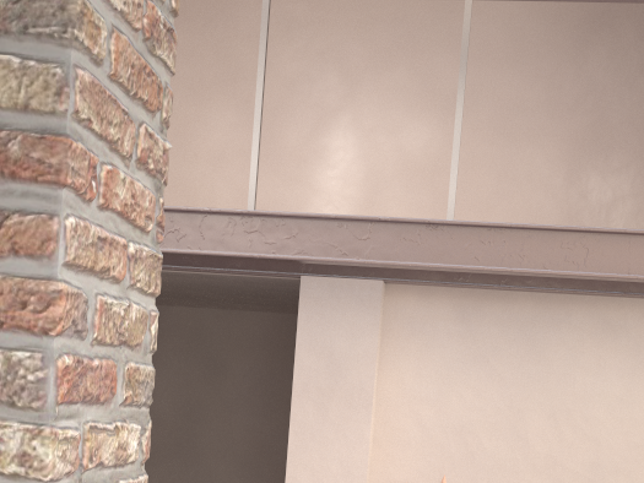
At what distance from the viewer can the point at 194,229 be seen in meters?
5.03

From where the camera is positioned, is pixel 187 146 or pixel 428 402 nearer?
pixel 428 402

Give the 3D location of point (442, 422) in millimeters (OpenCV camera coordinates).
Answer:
(597, 887, 5462)

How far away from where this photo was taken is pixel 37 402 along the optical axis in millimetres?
1200

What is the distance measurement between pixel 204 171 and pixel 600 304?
320 cm

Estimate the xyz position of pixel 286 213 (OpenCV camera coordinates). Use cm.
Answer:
(-16, -11, 496)

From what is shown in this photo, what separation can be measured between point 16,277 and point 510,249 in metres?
3.79

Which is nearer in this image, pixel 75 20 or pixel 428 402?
pixel 75 20

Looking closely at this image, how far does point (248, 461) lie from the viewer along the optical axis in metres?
7.97

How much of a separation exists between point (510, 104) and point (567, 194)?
26.8 inches

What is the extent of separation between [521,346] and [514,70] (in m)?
2.60

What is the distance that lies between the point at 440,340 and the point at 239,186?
2.56 metres

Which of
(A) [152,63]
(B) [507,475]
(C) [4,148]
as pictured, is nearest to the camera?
(C) [4,148]

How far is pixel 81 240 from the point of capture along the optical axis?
1.28 m

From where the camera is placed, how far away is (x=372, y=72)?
25.1 feet

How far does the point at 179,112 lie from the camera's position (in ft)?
25.5

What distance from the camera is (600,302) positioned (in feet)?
17.9

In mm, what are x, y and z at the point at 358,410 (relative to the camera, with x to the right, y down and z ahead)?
(180, 808, 5342)

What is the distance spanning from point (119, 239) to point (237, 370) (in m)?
6.72

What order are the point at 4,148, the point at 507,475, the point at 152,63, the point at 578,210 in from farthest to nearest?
the point at 578,210 > the point at 507,475 > the point at 152,63 > the point at 4,148

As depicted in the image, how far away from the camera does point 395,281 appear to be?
5551mm

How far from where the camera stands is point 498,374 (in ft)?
17.9

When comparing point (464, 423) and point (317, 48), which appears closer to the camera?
point (464, 423)
